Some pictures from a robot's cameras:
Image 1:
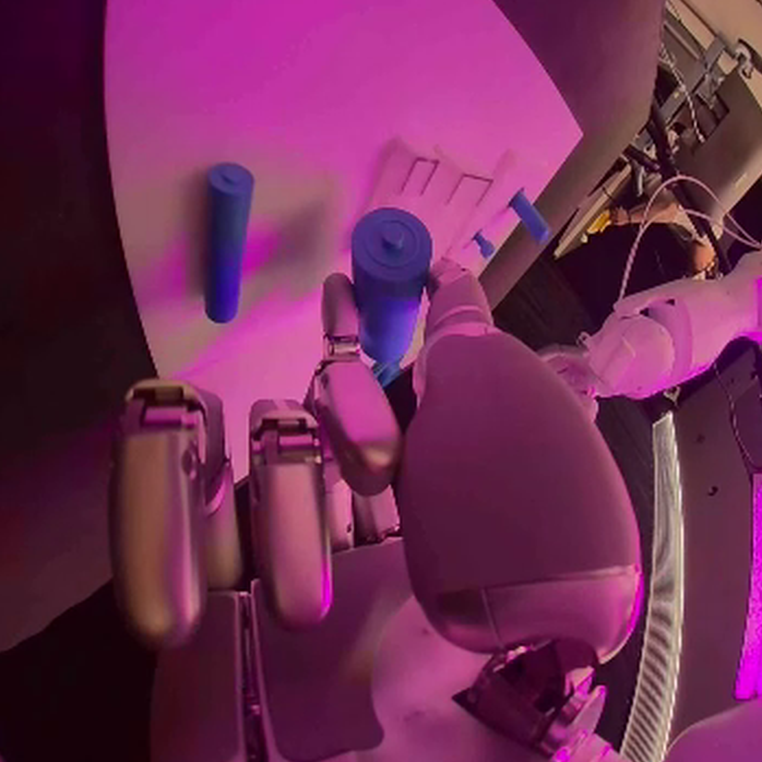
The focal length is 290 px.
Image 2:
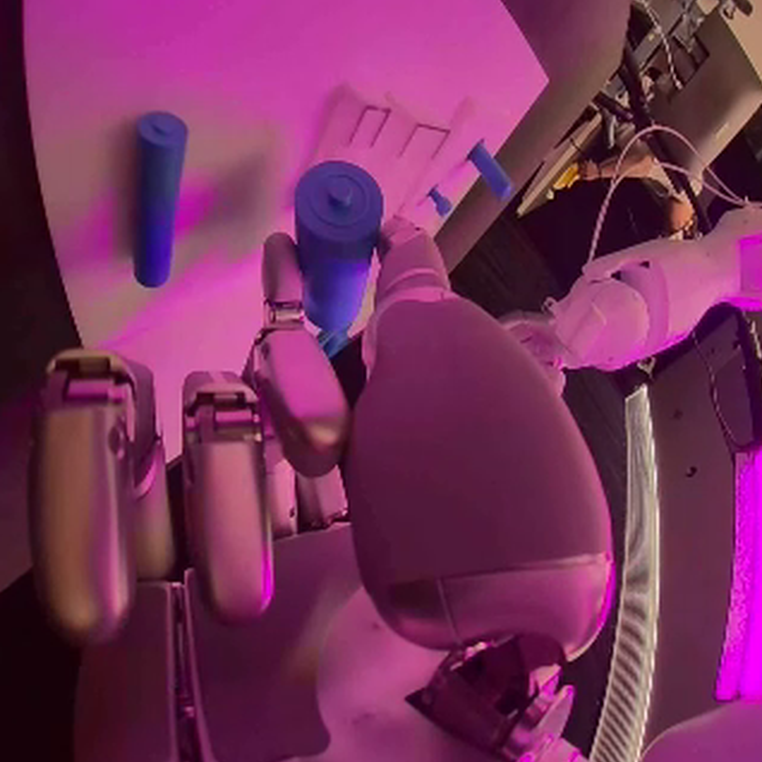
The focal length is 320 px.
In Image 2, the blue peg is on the left.
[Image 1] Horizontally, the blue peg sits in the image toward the left.
